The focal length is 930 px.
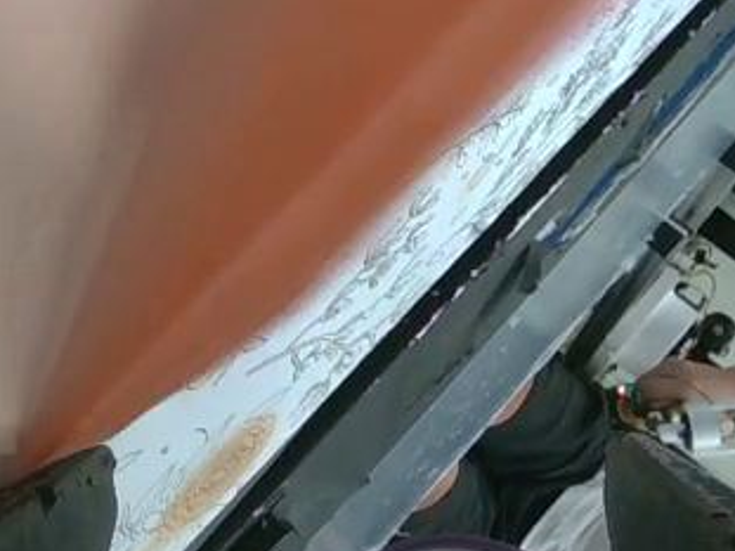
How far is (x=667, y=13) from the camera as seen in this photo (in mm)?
281

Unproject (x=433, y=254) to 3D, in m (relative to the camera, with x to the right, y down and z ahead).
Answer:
(0.017, -0.005, 0.246)

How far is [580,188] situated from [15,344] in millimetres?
278

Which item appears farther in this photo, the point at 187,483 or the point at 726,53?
the point at 726,53

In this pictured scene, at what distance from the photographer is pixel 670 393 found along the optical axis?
1.059 meters

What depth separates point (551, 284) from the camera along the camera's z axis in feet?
1.555

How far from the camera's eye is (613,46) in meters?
0.252

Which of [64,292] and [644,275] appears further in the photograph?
[644,275]

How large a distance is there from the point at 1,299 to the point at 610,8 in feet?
0.556

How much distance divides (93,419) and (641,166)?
0.356 metres

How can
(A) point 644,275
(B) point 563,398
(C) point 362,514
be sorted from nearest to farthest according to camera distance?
1. (C) point 362,514
2. (A) point 644,275
3. (B) point 563,398

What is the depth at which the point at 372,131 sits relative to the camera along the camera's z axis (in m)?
0.155

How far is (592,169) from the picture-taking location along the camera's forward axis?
13.81 inches

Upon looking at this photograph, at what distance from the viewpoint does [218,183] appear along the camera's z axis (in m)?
0.124

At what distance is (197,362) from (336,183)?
3.9 centimetres

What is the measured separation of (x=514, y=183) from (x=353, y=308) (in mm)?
76

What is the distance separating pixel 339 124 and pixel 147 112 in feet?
0.153

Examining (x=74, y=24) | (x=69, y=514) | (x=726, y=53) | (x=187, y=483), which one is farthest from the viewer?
(x=726, y=53)

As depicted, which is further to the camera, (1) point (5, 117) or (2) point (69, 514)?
(2) point (69, 514)

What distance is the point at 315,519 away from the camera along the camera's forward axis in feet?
1.166

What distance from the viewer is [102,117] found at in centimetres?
9.4

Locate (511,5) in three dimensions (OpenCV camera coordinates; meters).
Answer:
(0.025, -0.047, 0.167)

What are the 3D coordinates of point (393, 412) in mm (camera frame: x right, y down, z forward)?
(9, 51, 340)
